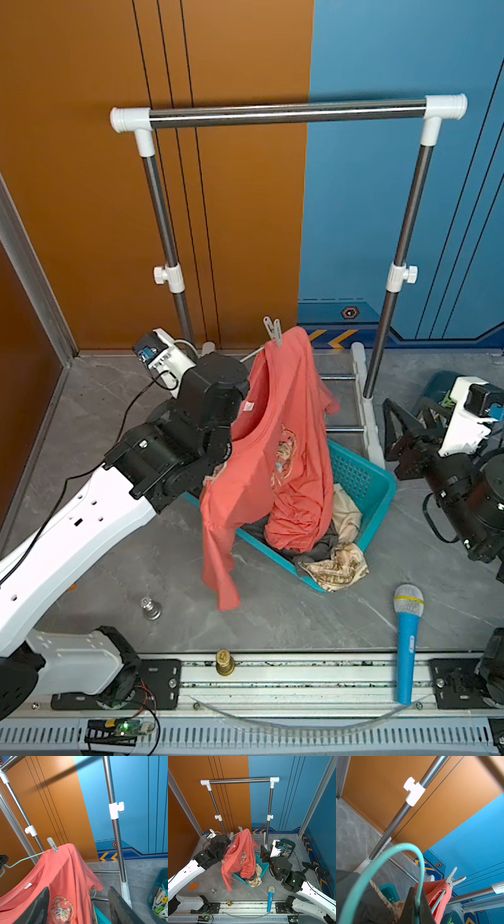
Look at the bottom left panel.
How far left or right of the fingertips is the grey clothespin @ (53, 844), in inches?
left by 3.7 in

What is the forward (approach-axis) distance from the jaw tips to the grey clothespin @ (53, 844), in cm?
~22.6 cm

